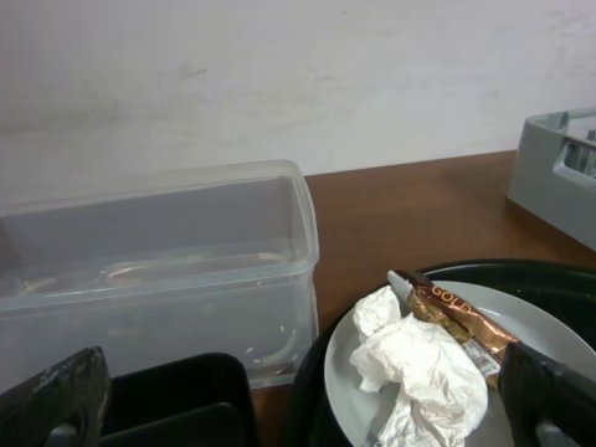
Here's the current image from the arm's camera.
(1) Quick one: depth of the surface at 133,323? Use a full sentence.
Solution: The depth at the surface at 133,323 is 0.259 m.
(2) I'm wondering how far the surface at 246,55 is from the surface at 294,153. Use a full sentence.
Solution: Going straight from the surface at 294,153 to the surface at 246,55 covers 0.155 m.
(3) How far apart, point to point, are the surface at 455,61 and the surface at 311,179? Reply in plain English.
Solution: Straight-line distance, the surface at 455,61 to the surface at 311,179: 0.275 m.
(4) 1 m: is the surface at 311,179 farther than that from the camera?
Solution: No
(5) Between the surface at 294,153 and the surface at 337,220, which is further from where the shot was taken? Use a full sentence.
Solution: Of the pair the surface at 337,220 and the surface at 294,153, the one farther out is the surface at 294,153.
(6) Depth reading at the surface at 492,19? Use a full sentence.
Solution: Looking through the camera, the surface at 492,19 is about 0.567 m away.
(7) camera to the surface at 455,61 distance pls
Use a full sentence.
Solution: The z-distance from the camera to the surface at 455,61 is 0.588 m.
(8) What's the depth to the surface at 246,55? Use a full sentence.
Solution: The estimated depth of the surface at 246,55 from the camera is 0.545 m.
